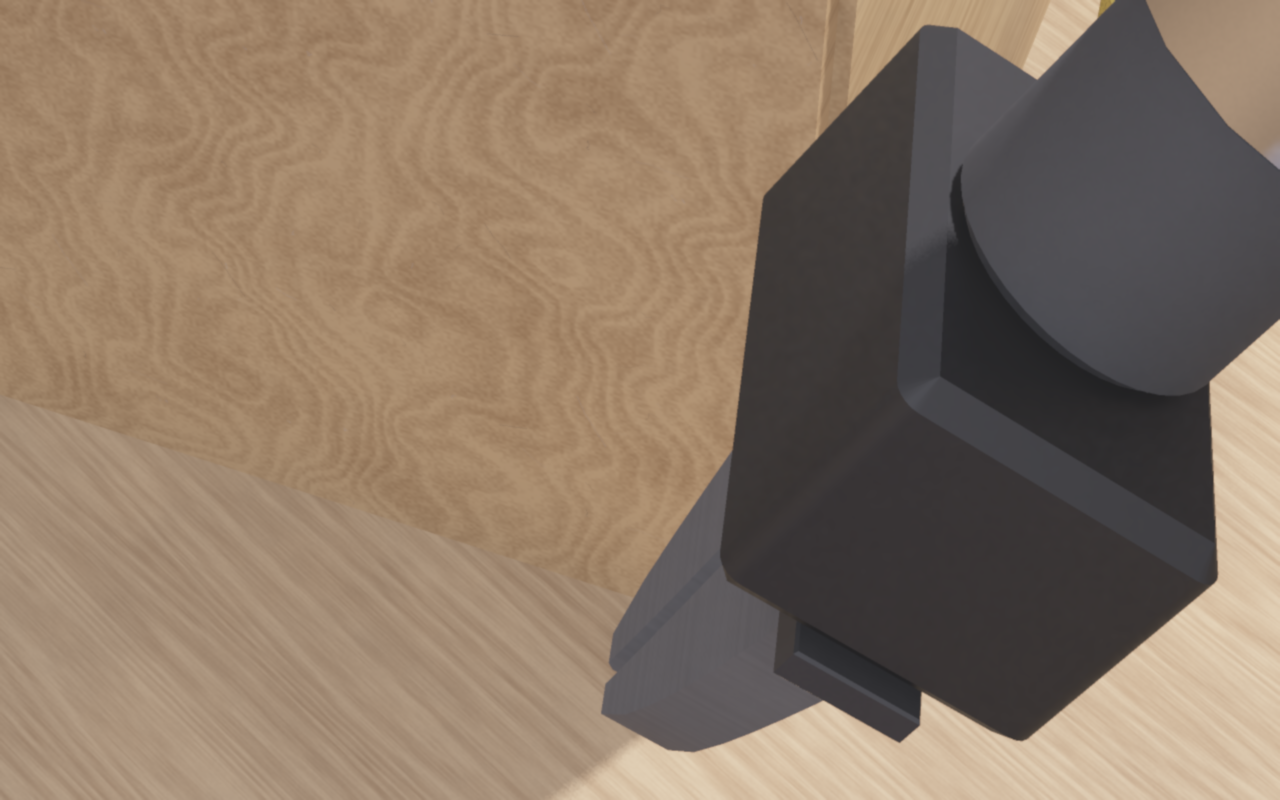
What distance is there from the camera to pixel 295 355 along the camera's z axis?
756mm

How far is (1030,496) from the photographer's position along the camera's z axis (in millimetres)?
454

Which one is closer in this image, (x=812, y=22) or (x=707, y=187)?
(x=812, y=22)

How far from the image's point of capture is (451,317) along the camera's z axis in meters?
0.722

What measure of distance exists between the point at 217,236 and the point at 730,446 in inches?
4.88

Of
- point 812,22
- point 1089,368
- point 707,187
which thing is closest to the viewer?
point 1089,368

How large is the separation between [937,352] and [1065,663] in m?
0.055

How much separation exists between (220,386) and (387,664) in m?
0.077

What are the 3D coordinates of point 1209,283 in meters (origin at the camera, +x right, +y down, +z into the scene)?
(0.079, -0.016, 0.454)

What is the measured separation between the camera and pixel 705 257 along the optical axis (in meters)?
0.674

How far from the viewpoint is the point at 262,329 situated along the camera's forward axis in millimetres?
753

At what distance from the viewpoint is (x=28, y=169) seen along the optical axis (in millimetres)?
737

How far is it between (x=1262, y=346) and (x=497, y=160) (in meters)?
0.249

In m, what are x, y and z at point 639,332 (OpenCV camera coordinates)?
(0.000, -0.014, 0.702)

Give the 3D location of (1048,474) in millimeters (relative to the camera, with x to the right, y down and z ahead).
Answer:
(57, 10, 453)

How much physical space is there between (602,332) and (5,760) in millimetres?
176

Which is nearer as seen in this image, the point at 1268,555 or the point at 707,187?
the point at 707,187

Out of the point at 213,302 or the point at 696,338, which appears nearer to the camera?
the point at 696,338

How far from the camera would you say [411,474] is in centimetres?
77.7

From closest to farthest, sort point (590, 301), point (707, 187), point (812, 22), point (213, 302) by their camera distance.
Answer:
point (812, 22) → point (707, 187) → point (590, 301) → point (213, 302)

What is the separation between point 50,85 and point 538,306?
11.6 cm

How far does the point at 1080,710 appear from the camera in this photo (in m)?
0.767

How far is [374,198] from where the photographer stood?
699 mm
